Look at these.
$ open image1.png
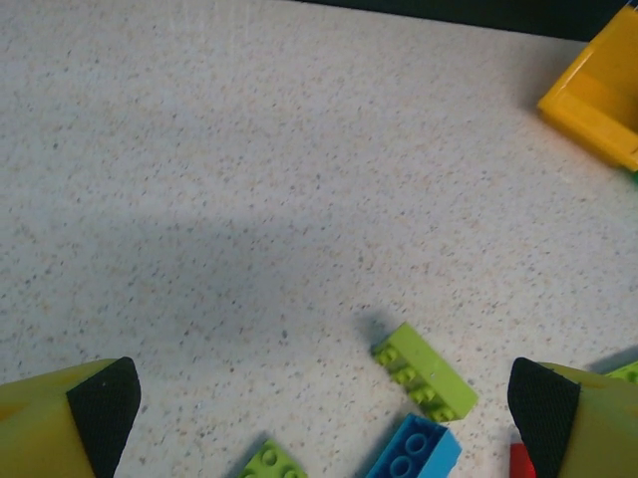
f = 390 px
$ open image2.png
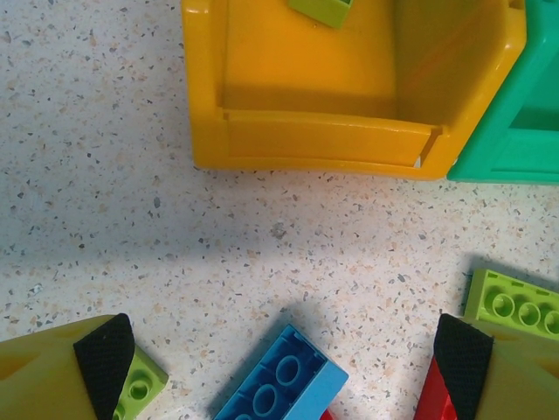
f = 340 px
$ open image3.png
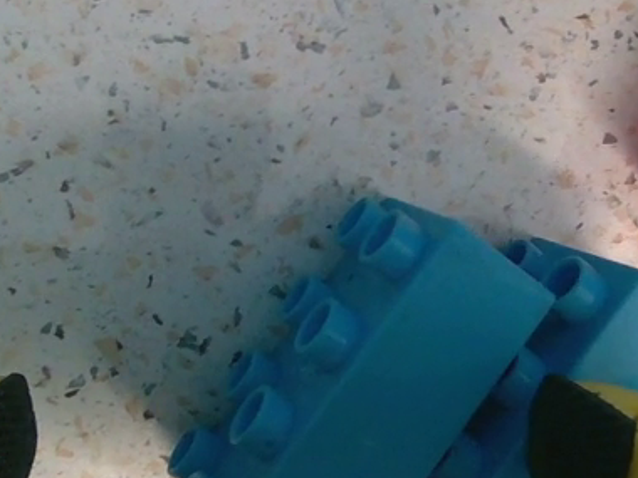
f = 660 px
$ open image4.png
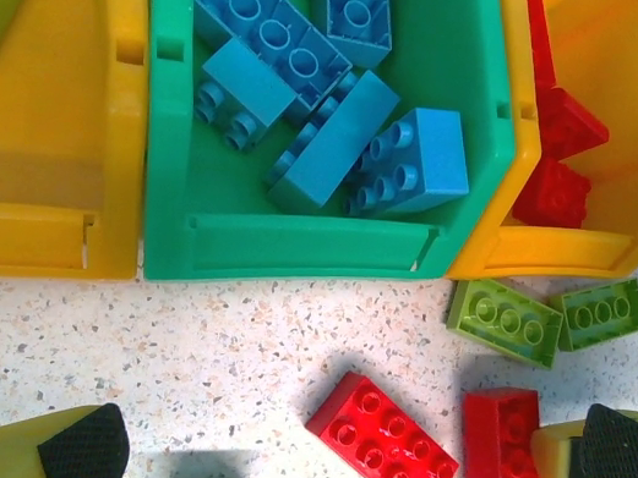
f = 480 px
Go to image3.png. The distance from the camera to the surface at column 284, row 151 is 4.5 in.
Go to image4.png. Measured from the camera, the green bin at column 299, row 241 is 6.8 in away.
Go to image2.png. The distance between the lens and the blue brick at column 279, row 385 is 6.0 in.
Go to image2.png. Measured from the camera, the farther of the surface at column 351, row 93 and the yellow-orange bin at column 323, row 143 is the surface at column 351, row 93.
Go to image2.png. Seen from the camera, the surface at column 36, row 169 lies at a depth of 6.5 in.
